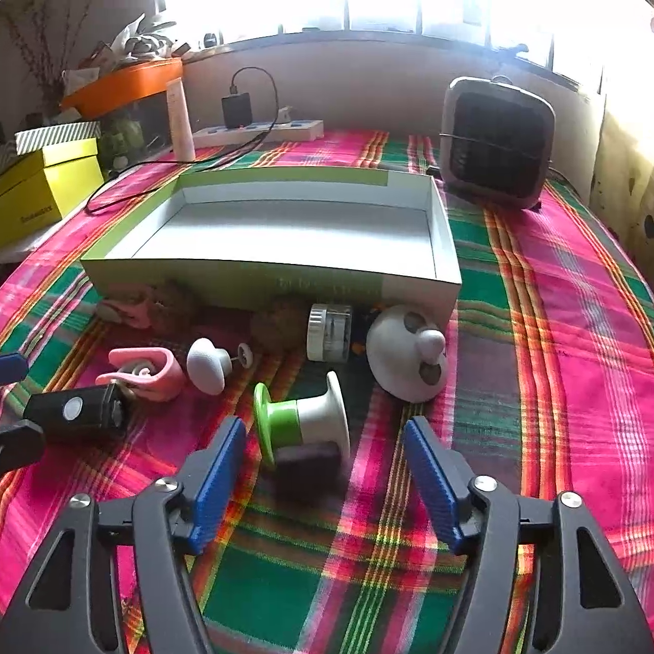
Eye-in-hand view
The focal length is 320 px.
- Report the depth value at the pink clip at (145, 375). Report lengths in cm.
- That's 13.0cm.
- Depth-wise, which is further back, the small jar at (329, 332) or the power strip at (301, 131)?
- Farther: the power strip
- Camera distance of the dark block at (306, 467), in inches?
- 4.7in or so.
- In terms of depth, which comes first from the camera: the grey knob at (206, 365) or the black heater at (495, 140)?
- It looks like the grey knob is nearer.
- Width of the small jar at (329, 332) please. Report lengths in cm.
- I'd estimate 1.9cm.
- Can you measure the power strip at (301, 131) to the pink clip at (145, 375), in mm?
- They're about 451mm apart.
